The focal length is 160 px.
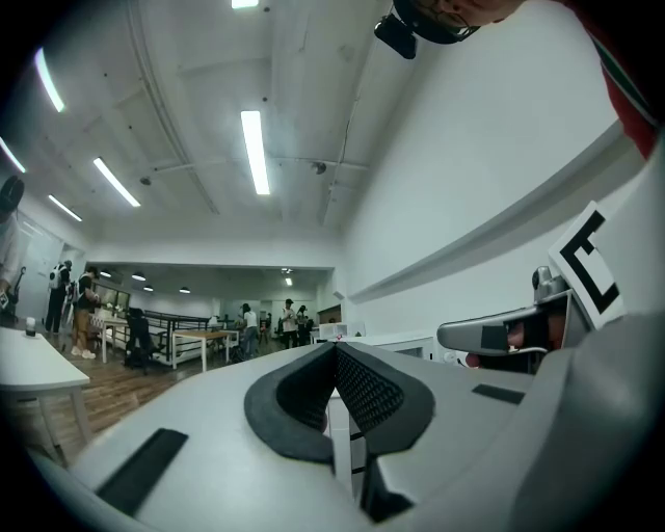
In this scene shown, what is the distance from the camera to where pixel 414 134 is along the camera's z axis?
3.481ft

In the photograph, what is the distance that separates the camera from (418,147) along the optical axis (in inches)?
40.99

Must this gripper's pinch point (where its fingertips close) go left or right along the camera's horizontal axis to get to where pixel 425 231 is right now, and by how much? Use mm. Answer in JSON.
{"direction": "right", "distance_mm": 669}

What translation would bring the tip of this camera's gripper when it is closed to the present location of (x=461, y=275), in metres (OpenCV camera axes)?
(0.864, 0.028, 0.791)

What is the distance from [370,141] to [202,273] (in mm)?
5789

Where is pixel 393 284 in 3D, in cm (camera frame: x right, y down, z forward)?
(68.5, 23.5, 175.2)

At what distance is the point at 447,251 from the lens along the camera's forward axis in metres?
0.98

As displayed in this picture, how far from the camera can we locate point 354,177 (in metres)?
2.21

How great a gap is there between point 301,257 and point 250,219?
1434 millimetres

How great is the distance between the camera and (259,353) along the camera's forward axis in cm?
389.7

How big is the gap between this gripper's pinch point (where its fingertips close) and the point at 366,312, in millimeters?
2502

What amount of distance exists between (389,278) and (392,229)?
1.772ft

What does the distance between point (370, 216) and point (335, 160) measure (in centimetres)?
103.4

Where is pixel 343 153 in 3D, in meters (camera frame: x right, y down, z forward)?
(0.113, -1.381, 1.715)

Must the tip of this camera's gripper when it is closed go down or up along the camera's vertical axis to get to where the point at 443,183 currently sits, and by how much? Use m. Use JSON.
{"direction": "up", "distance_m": 0.597}

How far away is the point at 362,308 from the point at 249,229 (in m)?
2.75

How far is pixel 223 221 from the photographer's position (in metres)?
2.97

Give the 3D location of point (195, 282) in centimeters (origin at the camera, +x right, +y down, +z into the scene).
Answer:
(-451.2, 59.1, 413.0)

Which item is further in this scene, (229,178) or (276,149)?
(229,178)

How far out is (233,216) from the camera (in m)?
3.06

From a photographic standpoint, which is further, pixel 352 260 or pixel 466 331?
pixel 352 260

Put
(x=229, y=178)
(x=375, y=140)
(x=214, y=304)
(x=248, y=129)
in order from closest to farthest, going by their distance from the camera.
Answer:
(x=248, y=129) < (x=375, y=140) < (x=229, y=178) < (x=214, y=304)

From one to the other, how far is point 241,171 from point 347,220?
2057 millimetres

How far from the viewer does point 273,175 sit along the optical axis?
7.280 feet

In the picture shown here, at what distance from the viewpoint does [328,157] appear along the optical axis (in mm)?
2038

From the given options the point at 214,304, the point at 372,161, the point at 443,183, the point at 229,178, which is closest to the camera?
the point at 443,183

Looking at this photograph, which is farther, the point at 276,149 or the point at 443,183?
the point at 276,149
